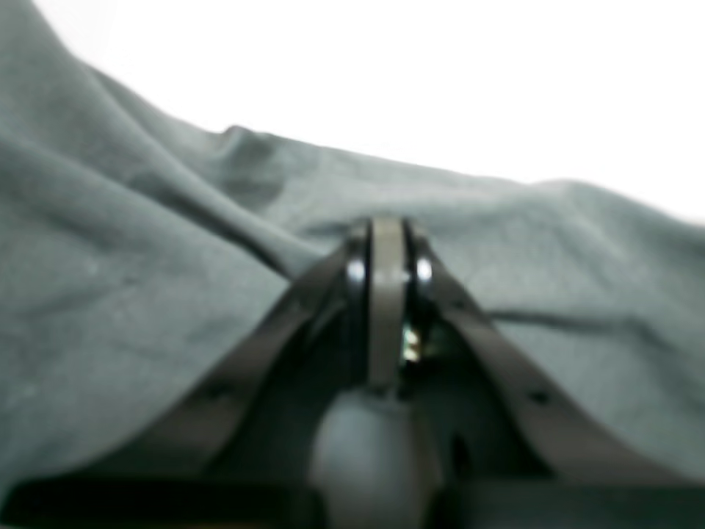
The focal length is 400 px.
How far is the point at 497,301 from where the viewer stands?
121 millimetres

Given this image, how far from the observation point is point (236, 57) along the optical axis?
13.0cm

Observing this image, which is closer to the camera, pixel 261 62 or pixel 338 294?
pixel 338 294

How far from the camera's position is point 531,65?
12.5cm

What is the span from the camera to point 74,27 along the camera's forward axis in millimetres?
132

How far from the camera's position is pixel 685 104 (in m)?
0.121

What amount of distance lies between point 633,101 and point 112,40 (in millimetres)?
167

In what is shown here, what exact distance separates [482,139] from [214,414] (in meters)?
0.107

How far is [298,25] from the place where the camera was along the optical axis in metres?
0.132

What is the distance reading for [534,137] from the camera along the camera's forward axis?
12.2cm

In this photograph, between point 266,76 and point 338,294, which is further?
point 266,76

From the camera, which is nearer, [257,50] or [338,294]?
[338,294]

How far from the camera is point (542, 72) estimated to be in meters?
0.125

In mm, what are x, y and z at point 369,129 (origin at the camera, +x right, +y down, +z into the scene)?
(6, -42, 125)

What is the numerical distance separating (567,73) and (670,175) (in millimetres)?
46

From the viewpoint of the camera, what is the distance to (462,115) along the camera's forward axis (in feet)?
0.407

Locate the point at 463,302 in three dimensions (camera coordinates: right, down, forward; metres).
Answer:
(0.024, 0.008, 0.086)

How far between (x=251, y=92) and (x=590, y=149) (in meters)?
0.108

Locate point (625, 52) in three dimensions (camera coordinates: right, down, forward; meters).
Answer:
(0.090, -0.070, 0.125)

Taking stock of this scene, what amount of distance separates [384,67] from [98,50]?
9.1 centimetres

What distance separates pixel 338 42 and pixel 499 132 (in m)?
0.059
